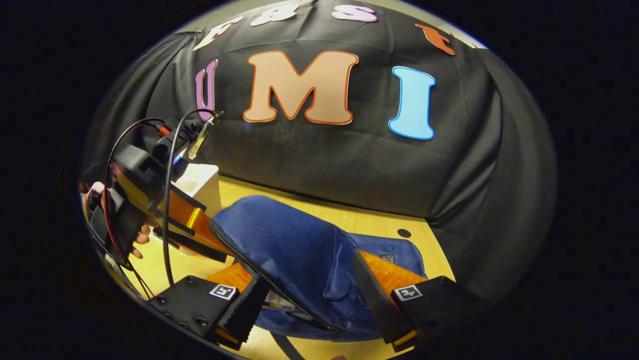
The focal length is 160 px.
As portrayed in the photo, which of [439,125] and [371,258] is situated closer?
[371,258]

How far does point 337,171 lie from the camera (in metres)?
0.546

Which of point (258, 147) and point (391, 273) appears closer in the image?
point (391, 273)

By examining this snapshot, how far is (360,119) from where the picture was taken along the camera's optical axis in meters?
0.458

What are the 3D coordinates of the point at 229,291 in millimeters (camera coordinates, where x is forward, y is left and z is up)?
(59, 51, -67)

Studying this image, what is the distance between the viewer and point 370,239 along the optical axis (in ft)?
1.045

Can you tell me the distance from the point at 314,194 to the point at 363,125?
1.087 feet

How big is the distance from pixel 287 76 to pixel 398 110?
14.75 inches

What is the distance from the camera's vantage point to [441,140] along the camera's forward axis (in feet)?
1.399

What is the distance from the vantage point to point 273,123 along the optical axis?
19.55 inches

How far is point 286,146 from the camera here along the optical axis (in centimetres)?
53.6

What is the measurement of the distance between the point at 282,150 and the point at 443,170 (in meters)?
0.601

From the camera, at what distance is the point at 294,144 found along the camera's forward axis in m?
0.528

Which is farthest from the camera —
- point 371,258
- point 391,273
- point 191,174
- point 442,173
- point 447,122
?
point 442,173

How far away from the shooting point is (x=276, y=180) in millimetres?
604

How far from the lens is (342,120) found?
1.537 feet

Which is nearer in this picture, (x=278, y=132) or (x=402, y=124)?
(x=402, y=124)

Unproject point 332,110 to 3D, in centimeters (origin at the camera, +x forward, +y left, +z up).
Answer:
(45.5, -3.9, 26.5)

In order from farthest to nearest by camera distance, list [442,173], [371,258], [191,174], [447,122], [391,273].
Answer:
[442,173] → [447,122] → [191,174] → [371,258] → [391,273]

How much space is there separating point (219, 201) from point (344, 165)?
42.7cm

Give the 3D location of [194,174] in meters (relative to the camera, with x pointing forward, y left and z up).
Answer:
(0.349, 0.353, 0.032)

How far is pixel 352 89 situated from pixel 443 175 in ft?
1.553

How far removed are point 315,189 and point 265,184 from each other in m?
0.210
